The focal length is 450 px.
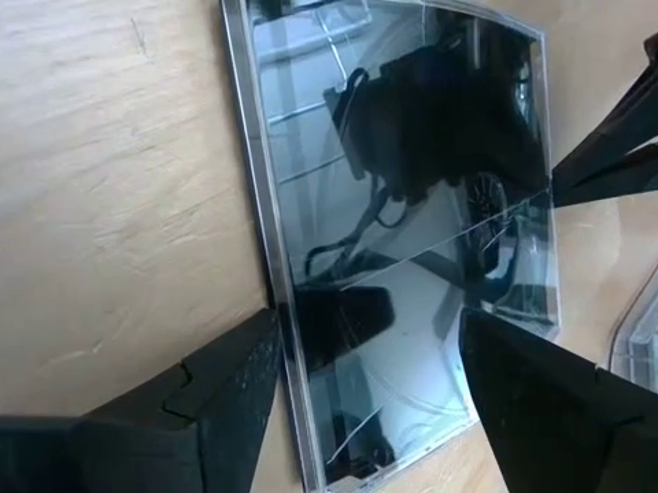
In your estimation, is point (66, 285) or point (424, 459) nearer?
point (66, 285)

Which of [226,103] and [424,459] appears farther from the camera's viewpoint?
[424,459]

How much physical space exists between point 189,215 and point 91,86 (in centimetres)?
2.8

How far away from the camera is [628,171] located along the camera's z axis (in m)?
0.171

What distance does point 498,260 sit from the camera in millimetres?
166

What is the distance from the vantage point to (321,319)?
11.2 centimetres

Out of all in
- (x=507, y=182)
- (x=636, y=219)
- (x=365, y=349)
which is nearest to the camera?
(x=365, y=349)

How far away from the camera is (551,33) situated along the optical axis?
0.187 metres

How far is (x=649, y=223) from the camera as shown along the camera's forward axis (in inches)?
11.26

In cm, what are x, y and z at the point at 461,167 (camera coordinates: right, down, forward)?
(4.3, -2.6, 14.8)

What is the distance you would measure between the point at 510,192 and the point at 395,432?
9.7 centimetres

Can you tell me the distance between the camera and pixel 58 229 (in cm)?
7.1

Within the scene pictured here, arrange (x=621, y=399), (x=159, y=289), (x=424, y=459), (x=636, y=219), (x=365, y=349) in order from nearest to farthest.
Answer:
1. (x=621, y=399)
2. (x=159, y=289)
3. (x=365, y=349)
4. (x=424, y=459)
5. (x=636, y=219)

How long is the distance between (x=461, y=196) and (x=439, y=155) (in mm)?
17

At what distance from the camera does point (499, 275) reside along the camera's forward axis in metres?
0.168

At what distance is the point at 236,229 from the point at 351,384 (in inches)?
2.15

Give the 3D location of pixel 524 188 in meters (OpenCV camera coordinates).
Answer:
(0.076, -0.023, 0.175)

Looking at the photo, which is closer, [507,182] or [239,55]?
[239,55]

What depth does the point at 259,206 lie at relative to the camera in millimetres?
99

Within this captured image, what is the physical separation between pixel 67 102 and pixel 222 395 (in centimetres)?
5.4

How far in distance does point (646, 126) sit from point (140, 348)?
18.4 cm

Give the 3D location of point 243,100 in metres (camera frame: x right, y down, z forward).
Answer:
(-0.019, -0.031, 0.095)

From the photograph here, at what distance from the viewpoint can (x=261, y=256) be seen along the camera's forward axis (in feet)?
0.327
